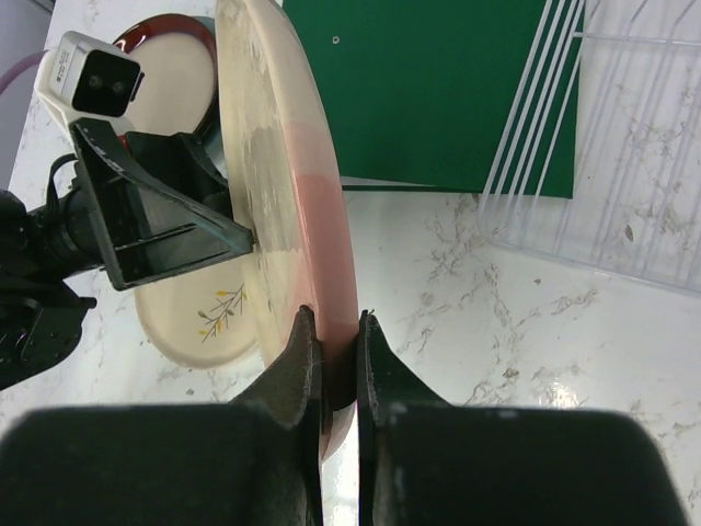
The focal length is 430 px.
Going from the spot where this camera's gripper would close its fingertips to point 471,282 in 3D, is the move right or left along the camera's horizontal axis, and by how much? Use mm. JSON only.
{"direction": "right", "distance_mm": 113}

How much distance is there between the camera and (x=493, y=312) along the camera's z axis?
0.38 metres

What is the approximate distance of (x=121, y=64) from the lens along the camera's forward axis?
0.28 m

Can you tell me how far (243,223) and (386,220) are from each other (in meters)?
0.19

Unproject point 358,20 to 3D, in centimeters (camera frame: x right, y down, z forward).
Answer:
(1.0, -23.2, 40.5)

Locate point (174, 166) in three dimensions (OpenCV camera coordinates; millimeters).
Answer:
(-125, -71, 307)

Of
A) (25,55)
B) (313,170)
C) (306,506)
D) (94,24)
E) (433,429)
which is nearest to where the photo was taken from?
(433,429)

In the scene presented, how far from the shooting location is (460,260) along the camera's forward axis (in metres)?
0.40

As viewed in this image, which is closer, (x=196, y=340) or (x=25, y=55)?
(x=196, y=340)

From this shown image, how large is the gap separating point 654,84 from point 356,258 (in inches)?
11.73

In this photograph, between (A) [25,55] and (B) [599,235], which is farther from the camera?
(A) [25,55]

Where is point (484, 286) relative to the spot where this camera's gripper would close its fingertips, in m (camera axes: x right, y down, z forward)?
(0.124, -0.001, 0.235)

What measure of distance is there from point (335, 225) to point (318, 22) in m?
0.37

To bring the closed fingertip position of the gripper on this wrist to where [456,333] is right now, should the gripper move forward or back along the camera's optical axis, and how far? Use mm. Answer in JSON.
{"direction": "forward", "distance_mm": 237}

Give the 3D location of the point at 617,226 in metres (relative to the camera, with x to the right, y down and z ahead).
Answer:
(0.223, -0.031, 0.353)

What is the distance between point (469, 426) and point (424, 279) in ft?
1.23

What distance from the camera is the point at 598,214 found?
359 millimetres

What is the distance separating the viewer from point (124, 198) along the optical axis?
0.836 ft

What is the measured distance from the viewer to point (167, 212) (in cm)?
25.0

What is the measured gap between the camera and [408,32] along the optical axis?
39.9 cm

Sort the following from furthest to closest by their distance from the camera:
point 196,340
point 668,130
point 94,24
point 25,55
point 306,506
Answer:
point 25,55
point 94,24
point 196,340
point 668,130
point 306,506

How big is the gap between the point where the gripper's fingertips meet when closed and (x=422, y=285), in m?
0.27

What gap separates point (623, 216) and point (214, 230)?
32.5 cm

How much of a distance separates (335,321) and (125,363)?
498mm

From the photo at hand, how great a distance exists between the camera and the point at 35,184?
24.97 inches

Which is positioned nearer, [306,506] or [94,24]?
[306,506]

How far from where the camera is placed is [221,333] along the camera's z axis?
0.47 meters
